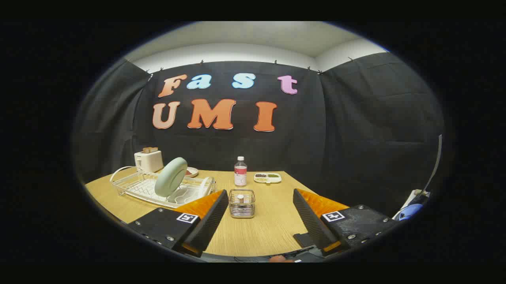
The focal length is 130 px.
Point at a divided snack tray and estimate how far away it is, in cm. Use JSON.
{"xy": [268, 177], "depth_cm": 70.7}
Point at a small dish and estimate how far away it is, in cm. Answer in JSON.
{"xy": [192, 171], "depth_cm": 72.6}
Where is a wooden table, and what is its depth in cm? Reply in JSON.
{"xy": [269, 225], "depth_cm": 29.8}
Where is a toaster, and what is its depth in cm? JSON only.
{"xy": [149, 159], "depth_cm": 56.6}
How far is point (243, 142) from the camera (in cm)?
90.3
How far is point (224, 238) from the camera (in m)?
0.235
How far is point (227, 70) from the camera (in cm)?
90.7
